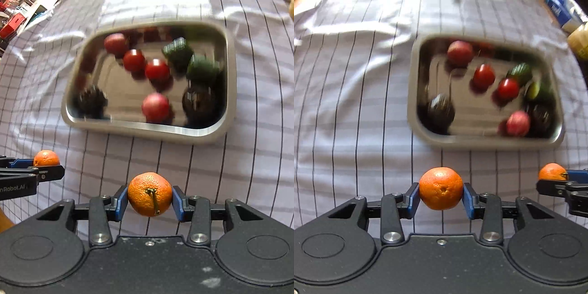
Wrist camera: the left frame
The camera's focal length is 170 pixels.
Query: Check if the spot at (293, 187) is closer to camera than the spot at (61, 96).
(a) Yes
(b) No
Result: a
Query: Looking at this photo, what's the depth of the steel tray seen at (231, 90)?
(a) 17.0 centimetres
(b) 8.2 centimetres
Result: a
Query: Need depth of the spot at (206, 80) from the camera.
(a) 9.3 centimetres
(b) 18.5 centimetres
Result: b
Query: Guess how far the spot at (169, 195) is from the lens.
(a) 8.0 centimetres
(b) 12.4 centimetres
Result: b
Query: Range to the spot at (114, 153)?
(a) 24.5 centimetres
(b) 49.3 centimetres
(c) 6.1 centimetres
(d) 12.2 centimetres
Result: a
